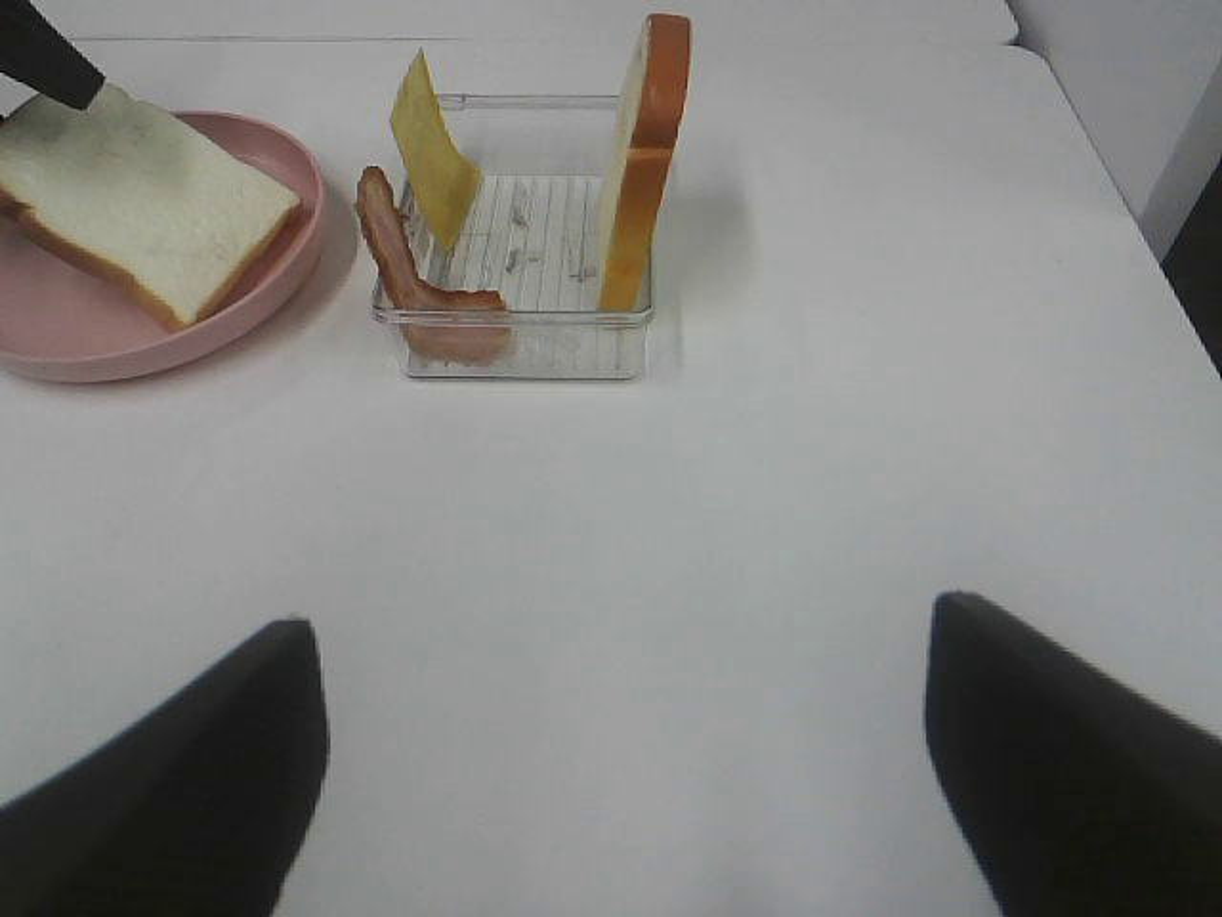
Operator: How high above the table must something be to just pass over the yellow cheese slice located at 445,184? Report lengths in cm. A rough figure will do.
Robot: About 8 cm.
